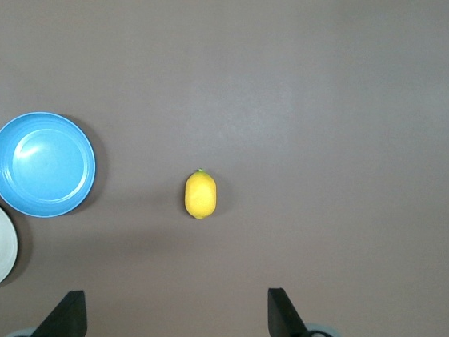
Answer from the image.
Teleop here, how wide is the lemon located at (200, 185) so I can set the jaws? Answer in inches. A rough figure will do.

2 in

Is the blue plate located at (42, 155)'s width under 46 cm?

Yep

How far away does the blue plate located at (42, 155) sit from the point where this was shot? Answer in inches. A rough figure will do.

23 in

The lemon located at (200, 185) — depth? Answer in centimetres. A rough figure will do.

56 cm

